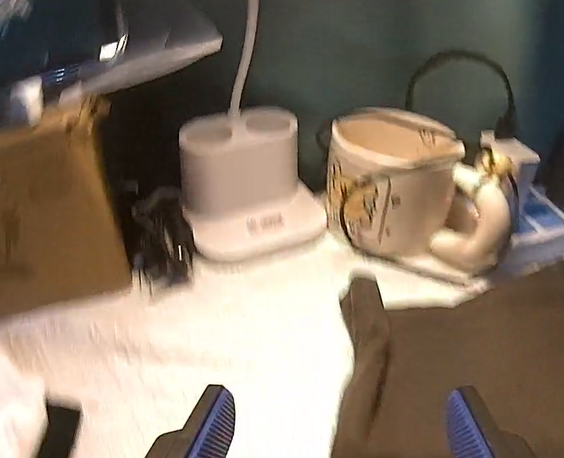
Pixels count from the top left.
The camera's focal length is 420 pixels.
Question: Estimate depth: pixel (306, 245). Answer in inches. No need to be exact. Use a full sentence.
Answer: Looking through the camera, pixel (306, 245) is about 12in away.

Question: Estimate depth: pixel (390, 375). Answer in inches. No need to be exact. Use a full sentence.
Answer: Looking through the camera, pixel (390, 375) is about 8in away.

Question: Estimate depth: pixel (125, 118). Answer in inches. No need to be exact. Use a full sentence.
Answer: Looking through the camera, pixel (125, 118) is about 12in away.

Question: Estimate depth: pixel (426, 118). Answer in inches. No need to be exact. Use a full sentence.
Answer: Looking through the camera, pixel (426, 118) is about 13in away.

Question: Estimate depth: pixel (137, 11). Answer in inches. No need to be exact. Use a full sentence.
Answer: Looking through the camera, pixel (137, 11) is about 8in away.

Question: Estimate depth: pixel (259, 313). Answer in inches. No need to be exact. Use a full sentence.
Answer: Looking through the camera, pixel (259, 313) is about 10in away.

